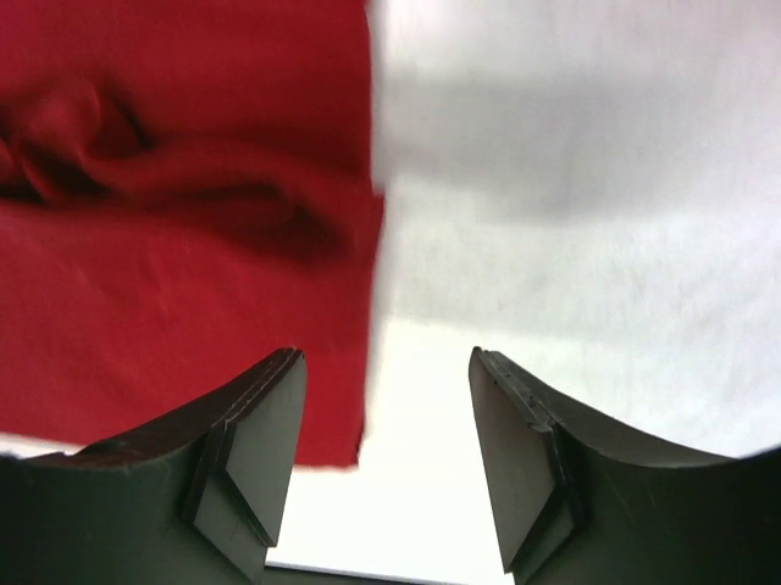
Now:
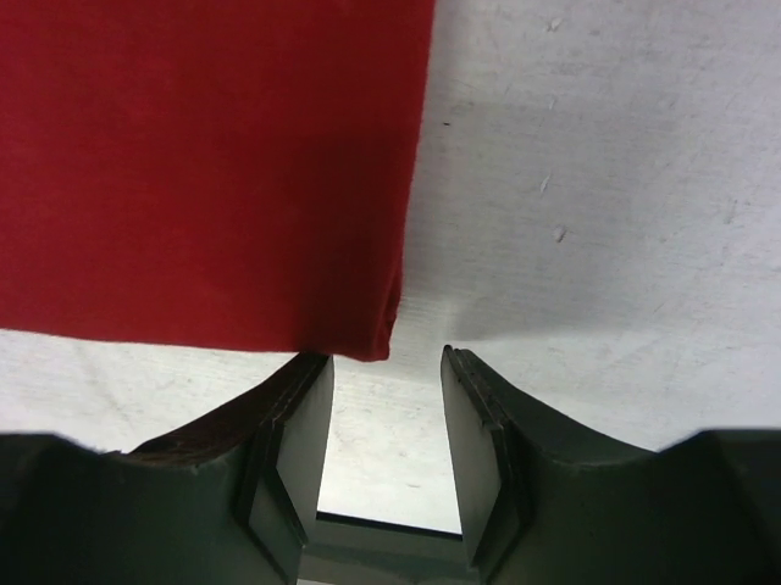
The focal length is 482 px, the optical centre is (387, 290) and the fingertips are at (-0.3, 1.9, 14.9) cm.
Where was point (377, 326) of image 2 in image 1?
[348, 447]
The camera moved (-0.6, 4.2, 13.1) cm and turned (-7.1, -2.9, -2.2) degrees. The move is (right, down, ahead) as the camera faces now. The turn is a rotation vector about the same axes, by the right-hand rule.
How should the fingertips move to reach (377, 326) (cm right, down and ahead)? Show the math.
In image 1: (348, 447)
Lens distortion: small
With the camera's turn undone = (348, 447) rotated by (7.1, 2.9, 2.2) degrees = (369, 382)
Shift in y = 382 - 326 = 56 px
Pixels from centre = 382 - 290 = 92 px
Depth = (focal length * move down - pixels from centre * move ahead) / shift = (482 * 4.2 - 92 * 13.1) / 56 = (2024.4 - 1205.2) / 56 = 819.2 / 56 = 14.6 cm
Right of the camera = (x - centre x) * depth / focal length = (377 - 387) * 14.6 / 482 = -0.3 cm
Down from the camera = (y - centre y) * depth / focal length = (326 - 290) * 14.6 / 482 = 1.1 cm
Offset = (right, down, depth) - fingertips = (-0.3, 1.1, 14.6) - (-0.3, 1.9, 14.9) = (0.0, -0.8, -0.3) cm
Would the fingertips close on that exact spot? yes
